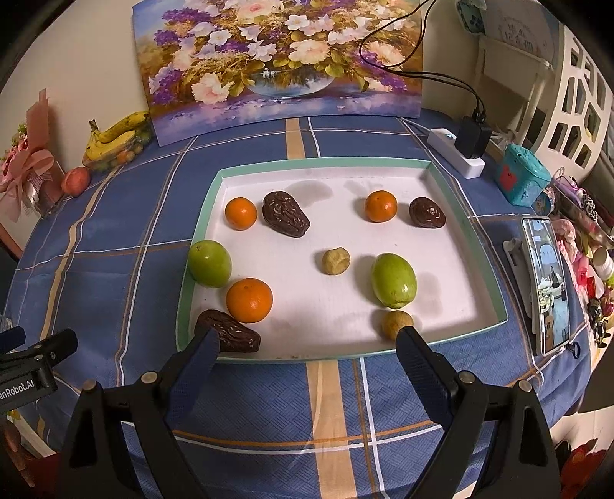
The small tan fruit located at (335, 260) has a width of 2.5 cm.
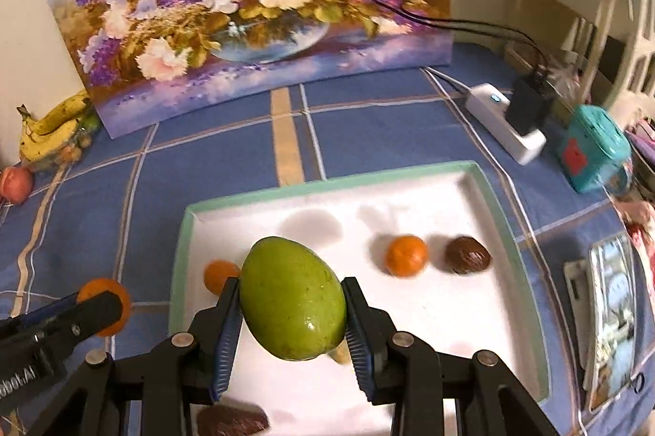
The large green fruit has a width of 3.8 cm.
